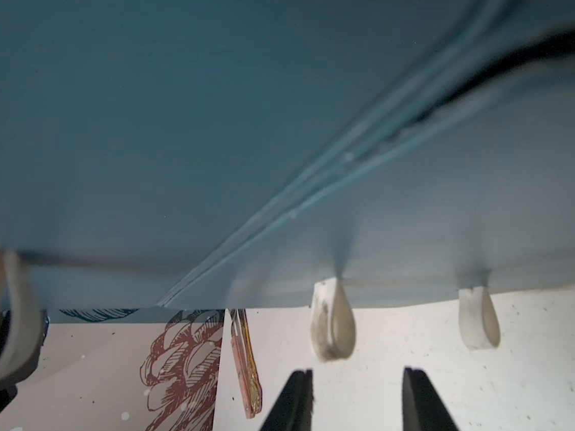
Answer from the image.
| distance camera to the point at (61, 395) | 590 mm |
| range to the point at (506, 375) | 157 mm |
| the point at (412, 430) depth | 78 mm |
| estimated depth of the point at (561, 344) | 136 mm |
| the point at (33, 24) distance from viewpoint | 39 mm |
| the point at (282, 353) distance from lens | 382 mm |
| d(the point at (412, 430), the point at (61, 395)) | 652 mm |
